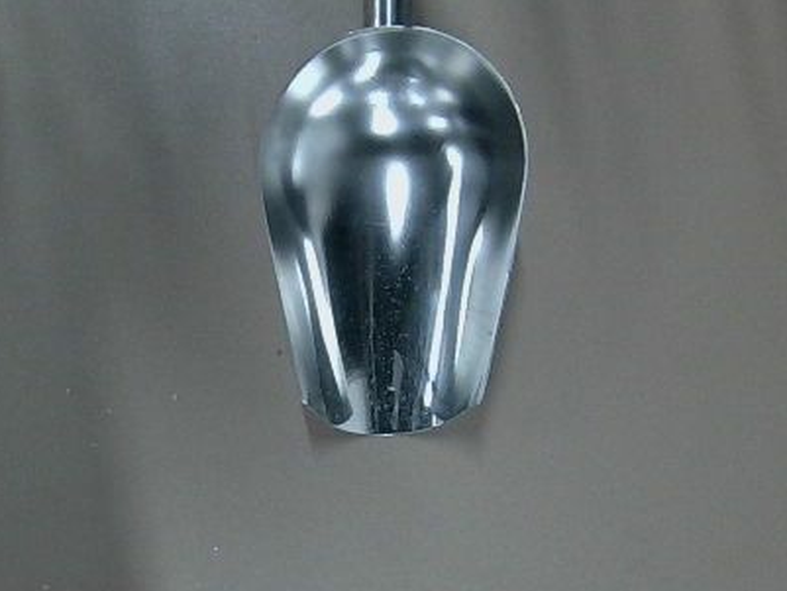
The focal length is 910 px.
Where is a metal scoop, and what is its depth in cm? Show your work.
Pixel: (395, 161)
Opposite edges: (265, 199), (521, 199)
Span in the image = 521 - 265 = 256 px
Real span: about 9.3 cm
Distance = focal length * real span / span in the image = 910 * 9.3 / 256 = 33.1 cm
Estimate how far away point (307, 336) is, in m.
0.345
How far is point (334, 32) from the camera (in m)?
0.365
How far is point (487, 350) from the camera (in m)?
0.337
